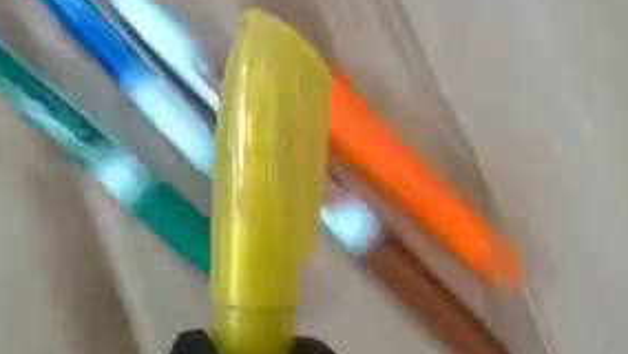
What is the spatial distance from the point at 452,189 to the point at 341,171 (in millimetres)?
29

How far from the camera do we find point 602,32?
209mm

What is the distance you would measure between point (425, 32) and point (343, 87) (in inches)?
1.16

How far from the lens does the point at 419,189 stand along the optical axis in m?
0.18

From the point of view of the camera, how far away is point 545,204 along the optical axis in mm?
198

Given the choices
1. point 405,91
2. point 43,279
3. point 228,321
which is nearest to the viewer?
point 228,321

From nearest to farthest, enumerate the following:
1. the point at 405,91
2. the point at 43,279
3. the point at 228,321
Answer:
the point at 228,321 < the point at 43,279 < the point at 405,91

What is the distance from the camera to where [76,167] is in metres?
0.18

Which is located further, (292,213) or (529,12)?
(529,12)

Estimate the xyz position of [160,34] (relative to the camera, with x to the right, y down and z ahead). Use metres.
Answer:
(-0.039, -0.036, 0.182)

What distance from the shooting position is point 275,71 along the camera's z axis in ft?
0.29

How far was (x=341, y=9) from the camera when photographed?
198 millimetres

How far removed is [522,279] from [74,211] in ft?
0.38

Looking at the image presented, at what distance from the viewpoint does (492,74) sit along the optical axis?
0.20m

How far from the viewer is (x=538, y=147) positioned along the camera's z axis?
0.657 ft

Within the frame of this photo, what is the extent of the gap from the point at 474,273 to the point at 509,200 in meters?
0.02

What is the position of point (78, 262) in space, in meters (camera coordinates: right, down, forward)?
(-0.060, 0.022, 0.175)

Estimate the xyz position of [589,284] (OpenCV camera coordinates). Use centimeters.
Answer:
(7.0, 2.8, 19.6)

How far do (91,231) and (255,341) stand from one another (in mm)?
100

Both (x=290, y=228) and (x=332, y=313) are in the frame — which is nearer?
(x=290, y=228)

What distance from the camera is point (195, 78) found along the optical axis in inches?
7.16

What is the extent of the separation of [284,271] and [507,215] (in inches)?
4.61

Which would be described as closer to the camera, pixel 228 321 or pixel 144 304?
pixel 228 321
